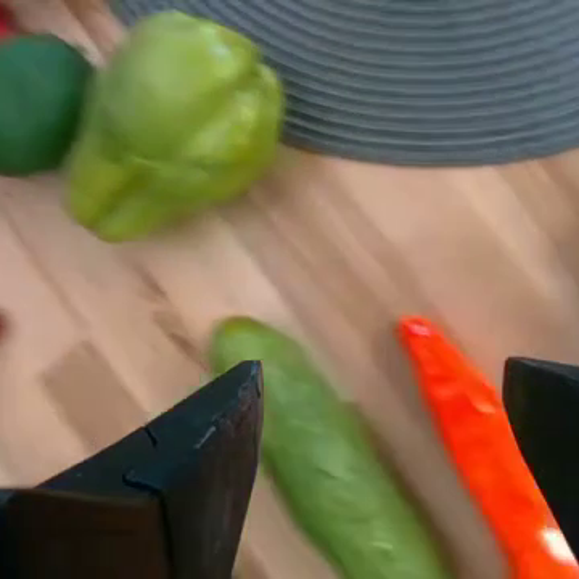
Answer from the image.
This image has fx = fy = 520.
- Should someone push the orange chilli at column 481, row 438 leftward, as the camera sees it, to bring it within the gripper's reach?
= yes
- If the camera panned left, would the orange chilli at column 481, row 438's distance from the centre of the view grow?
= yes
